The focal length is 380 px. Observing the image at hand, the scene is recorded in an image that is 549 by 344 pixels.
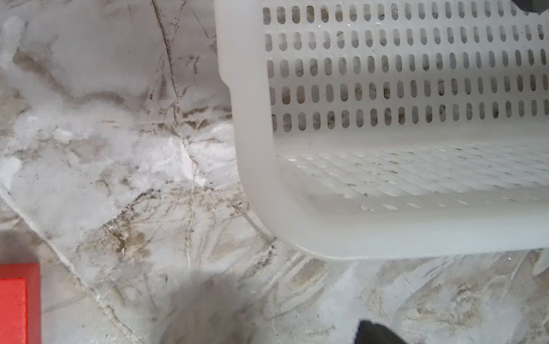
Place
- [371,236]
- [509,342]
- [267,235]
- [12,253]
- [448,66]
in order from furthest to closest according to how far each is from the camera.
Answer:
1. [509,342]
2. [448,66]
3. [267,235]
4. [12,253]
5. [371,236]

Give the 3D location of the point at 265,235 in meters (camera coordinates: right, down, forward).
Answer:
(-0.008, 0.036, 0.246)

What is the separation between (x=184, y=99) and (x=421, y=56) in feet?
0.506

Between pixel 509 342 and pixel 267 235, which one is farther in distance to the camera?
pixel 509 342

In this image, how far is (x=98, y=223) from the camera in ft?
0.684

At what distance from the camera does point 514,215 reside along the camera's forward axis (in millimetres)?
168

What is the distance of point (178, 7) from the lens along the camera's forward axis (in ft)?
0.719

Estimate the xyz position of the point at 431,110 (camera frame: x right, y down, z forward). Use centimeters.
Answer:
(9.5, -3.9, 27.5)

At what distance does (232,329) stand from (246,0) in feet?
0.600

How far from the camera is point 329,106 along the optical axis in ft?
0.820

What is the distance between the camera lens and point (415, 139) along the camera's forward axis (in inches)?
10.59

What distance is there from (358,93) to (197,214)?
0.125m

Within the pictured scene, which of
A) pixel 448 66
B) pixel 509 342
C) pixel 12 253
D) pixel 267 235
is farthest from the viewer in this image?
pixel 509 342

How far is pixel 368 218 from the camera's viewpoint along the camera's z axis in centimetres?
15.0

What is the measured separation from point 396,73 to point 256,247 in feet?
0.445

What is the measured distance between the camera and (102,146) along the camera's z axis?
8.16 inches

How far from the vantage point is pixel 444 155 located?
0.246 m

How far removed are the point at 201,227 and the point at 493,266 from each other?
19.7 centimetres

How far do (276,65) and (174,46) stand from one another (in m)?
0.064

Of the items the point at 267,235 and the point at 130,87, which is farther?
the point at 267,235

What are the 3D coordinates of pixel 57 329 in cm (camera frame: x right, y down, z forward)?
(-12.5, 8.6, 20.3)

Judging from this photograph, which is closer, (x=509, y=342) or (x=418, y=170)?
(x=418, y=170)

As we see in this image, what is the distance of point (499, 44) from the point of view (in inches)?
11.34
